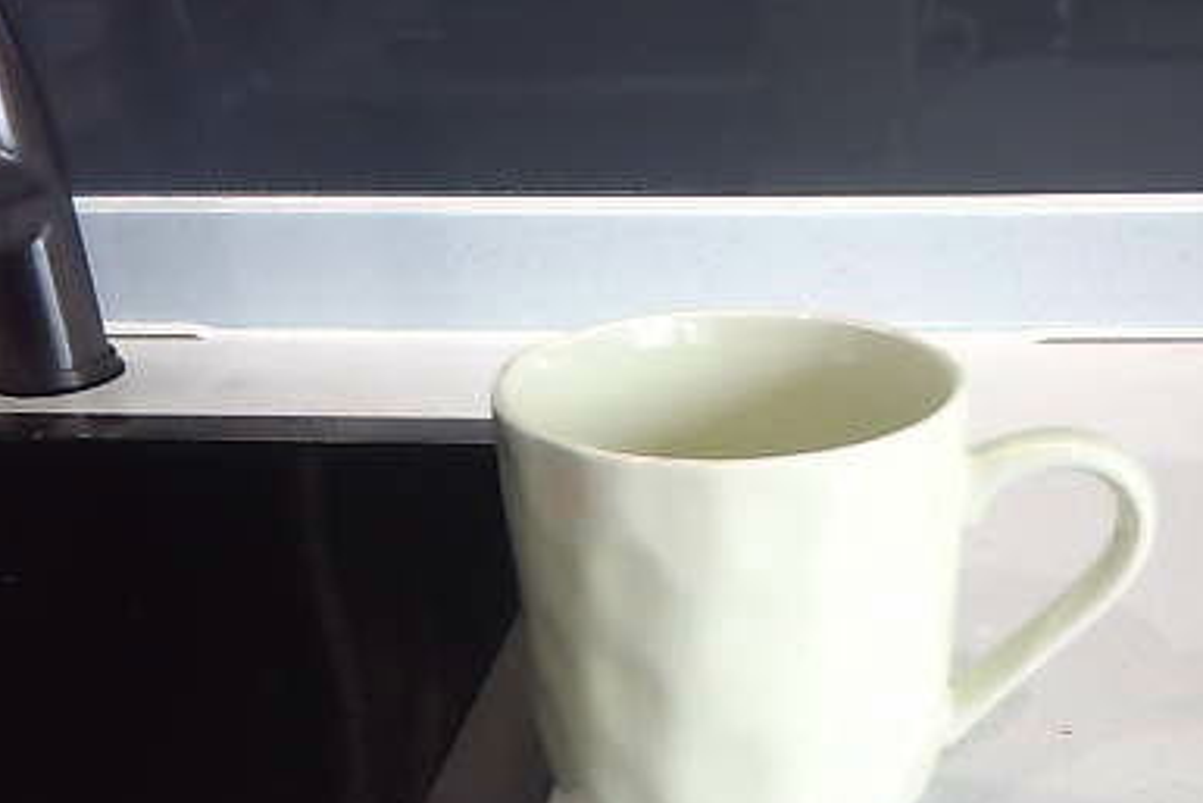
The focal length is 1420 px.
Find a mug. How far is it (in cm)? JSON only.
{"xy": [738, 588], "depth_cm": 24.0}
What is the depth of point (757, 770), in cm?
26.0
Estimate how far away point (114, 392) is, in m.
0.547
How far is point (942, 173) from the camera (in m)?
0.583
